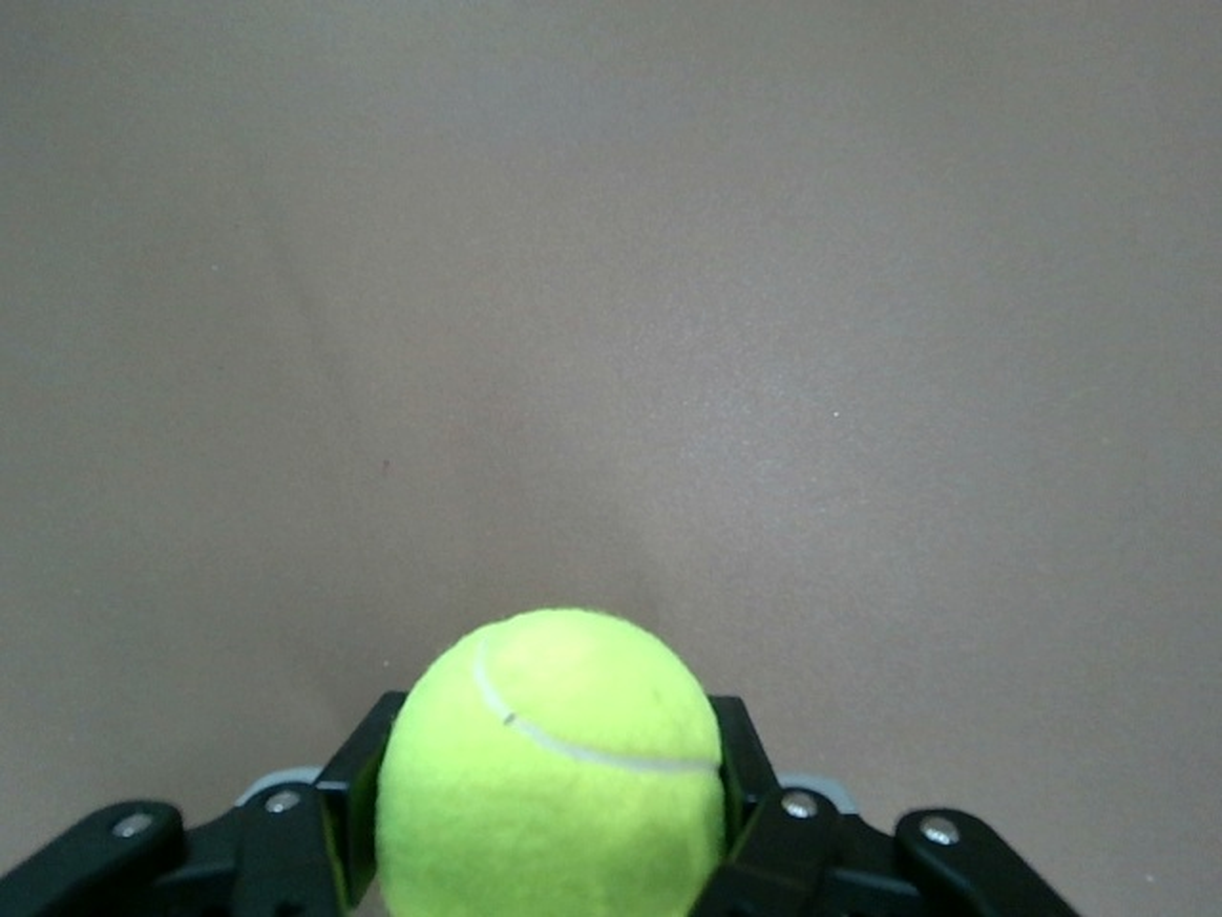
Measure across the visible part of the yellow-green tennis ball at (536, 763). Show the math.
Actual size ≈ 5.8 cm
Opposite edges: (384, 763), (718, 763)
Size in the image = 718 - 384 = 334 px
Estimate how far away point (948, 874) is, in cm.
9.6
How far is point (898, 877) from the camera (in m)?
0.103
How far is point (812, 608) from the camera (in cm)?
18.3
